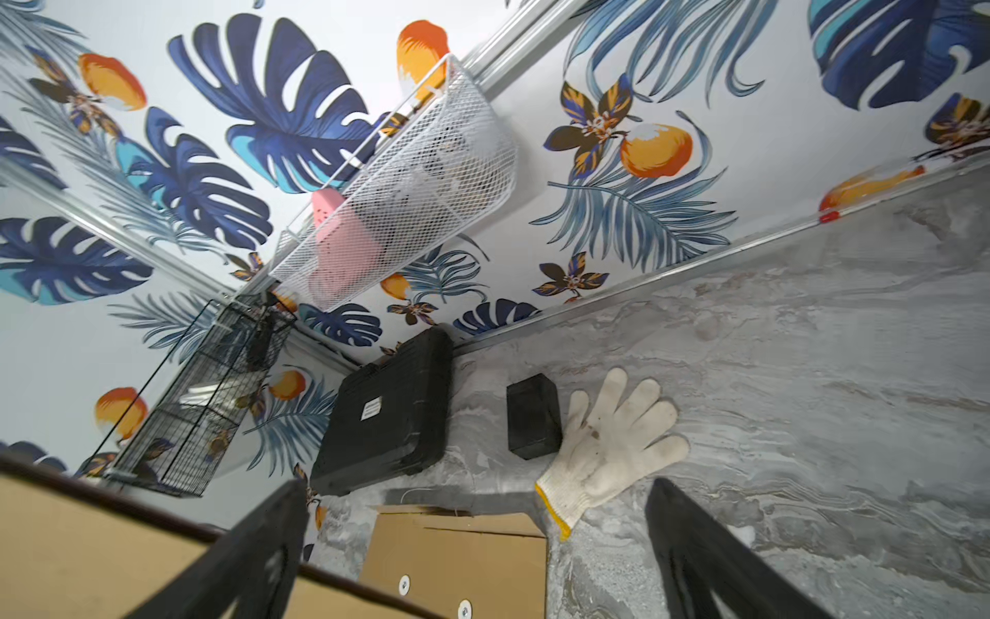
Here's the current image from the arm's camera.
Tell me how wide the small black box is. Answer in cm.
8.2
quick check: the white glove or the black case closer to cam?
white glove
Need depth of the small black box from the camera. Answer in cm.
51.9
